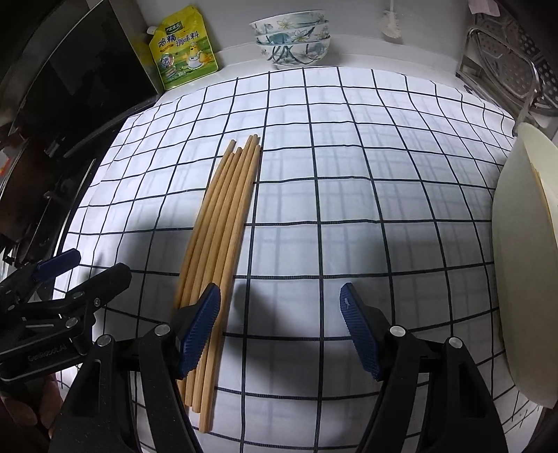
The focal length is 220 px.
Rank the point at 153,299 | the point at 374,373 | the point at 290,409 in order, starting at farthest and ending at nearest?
the point at 153,299
the point at 290,409
the point at 374,373

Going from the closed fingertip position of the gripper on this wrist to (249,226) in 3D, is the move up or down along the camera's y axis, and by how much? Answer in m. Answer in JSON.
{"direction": "up", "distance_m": 0.044}

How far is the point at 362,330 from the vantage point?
0.265 ft

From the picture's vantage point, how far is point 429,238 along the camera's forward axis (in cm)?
13.0

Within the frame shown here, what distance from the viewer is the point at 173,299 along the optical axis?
14.0cm

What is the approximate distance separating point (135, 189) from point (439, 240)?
0.975 ft

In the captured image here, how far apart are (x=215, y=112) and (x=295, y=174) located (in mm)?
158

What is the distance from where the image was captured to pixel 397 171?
0.515 ft

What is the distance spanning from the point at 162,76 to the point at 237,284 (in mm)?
457

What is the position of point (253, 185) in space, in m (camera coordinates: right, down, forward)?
(-0.022, -0.042, 0.170)

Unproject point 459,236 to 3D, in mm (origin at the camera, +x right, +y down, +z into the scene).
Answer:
(142, -1, 125)

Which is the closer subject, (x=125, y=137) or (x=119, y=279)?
(x=119, y=279)

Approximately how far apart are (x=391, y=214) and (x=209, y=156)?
0.568ft

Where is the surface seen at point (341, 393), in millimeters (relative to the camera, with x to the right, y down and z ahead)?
(37, 93, 99)

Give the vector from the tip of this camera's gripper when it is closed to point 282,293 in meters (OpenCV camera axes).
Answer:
(0.000, -0.001, 0.002)

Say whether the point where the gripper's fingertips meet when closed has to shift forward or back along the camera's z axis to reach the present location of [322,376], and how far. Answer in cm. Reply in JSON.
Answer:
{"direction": "back", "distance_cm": 2.4}

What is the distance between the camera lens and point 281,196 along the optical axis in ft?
0.531

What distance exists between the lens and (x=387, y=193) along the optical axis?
150 millimetres

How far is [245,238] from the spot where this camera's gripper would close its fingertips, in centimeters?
4.9

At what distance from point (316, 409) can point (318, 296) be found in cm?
7.4

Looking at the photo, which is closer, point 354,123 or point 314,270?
point 314,270

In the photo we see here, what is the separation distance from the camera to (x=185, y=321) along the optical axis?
0.266 ft

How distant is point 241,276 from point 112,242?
15.4cm

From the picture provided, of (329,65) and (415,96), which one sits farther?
(329,65)

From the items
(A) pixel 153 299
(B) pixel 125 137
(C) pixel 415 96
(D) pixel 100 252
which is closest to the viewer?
(A) pixel 153 299

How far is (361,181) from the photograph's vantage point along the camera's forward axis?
158 millimetres

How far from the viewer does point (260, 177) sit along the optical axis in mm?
173
